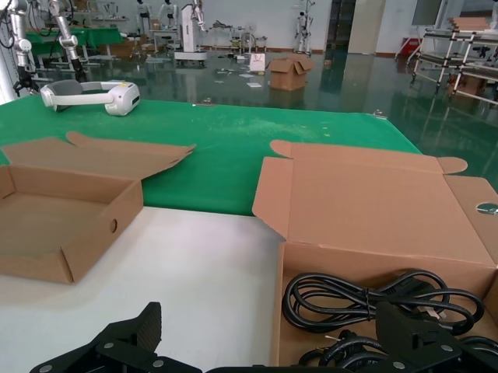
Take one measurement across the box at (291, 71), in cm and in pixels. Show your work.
True span ≈ 37.6 cm
Edge pixels: (291, 54), (291, 89)
Apparent span = 89 - 54 = 35 px
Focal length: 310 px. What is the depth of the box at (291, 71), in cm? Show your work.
Distance = focal length * true span / apparent span = 310 * 37.6 / 35 = 333.0 cm
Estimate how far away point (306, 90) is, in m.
3.687
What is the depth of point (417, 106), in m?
3.367
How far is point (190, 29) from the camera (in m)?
4.631
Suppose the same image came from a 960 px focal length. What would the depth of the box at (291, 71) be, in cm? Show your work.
Distance = focal length * true span / apparent span = 960 * 37.6 / 35 = 1031.3 cm
